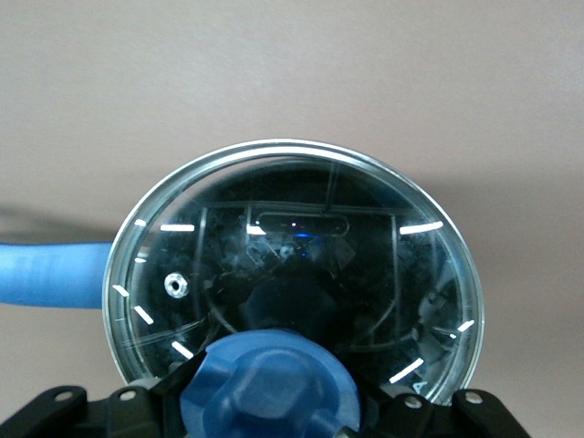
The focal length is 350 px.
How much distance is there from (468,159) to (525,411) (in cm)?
22.4

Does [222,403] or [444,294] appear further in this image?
[444,294]

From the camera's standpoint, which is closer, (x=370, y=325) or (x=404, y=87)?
(x=370, y=325)

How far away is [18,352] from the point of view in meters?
0.281

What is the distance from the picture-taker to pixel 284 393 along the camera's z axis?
0.113 meters

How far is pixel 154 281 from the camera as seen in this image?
168mm

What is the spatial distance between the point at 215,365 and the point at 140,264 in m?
0.070

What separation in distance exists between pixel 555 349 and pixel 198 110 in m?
0.327

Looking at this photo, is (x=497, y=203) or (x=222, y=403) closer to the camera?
(x=222, y=403)

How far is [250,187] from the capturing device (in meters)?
0.164

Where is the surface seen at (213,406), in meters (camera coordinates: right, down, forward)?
(-0.026, 0.058, 0.111)

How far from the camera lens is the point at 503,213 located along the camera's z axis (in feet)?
0.828

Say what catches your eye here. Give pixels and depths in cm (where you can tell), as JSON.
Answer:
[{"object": "blue knob", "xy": [269, 380], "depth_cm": 11.5}, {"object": "glass lid", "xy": [301, 229]}]

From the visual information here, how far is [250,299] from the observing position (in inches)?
6.70

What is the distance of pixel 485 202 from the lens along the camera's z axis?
0.250 metres

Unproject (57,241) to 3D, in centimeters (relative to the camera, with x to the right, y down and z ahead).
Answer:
(-17.4, 1.3, 25.7)

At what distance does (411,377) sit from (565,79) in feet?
0.705

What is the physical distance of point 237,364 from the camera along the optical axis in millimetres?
119
